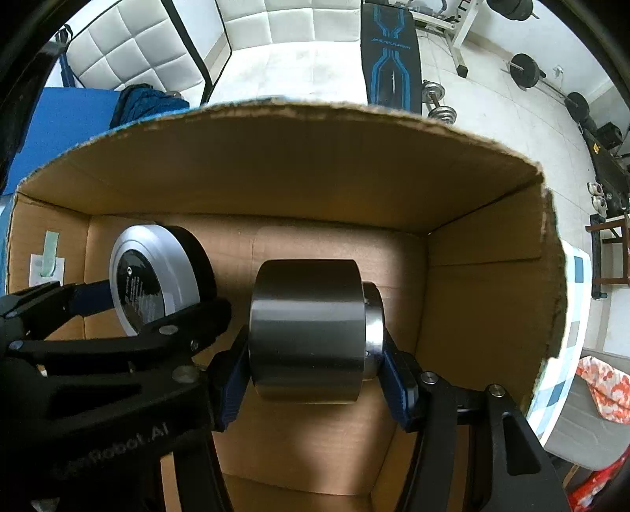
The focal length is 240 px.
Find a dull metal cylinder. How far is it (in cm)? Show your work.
Pixel: (307, 331)
Opposite edges: (248, 331), (384, 331)
Size in the image = 384 - 248 = 136 px
Real size: about 5.2 cm
Depth = focal length * real size / size in the image = 240 * 5.2 / 136 = 9.2 cm
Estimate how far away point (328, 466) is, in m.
0.15
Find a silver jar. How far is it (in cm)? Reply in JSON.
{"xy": [154, 276], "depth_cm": 9.6}
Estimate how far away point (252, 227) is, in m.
0.16
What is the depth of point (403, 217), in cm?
12.7
